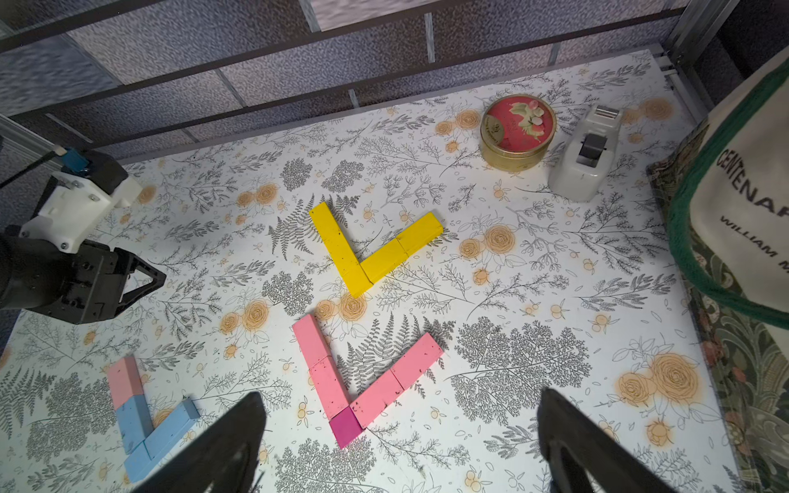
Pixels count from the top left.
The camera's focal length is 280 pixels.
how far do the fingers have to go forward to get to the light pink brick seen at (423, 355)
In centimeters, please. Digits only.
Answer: 17.9
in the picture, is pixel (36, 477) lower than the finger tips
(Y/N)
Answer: Y
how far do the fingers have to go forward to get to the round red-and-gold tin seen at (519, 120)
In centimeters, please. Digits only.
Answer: 36.6
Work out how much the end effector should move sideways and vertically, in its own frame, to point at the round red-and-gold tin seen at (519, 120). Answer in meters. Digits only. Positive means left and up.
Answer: (-0.167, 0.064)
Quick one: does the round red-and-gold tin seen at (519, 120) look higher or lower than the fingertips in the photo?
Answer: higher
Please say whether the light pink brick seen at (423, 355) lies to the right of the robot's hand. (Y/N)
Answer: Y
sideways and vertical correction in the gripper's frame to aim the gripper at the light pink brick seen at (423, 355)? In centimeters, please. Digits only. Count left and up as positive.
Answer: (-2.8, -16.5)
